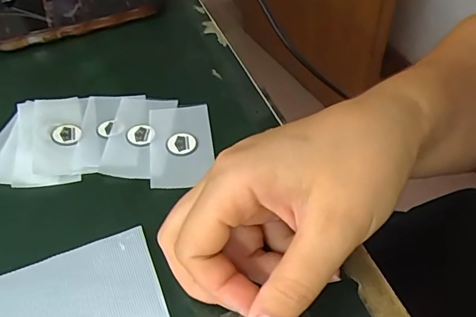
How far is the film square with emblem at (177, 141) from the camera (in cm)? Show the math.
Edge pixels: (181, 106), (181, 188)
True span ≈ 5.3 cm
Span in the image = 188 - 106 = 82 px
Focal length ≈ 440 px
Distance = focal length * true span / span in the image = 440 * 5.3 / 82 = 28.4 cm
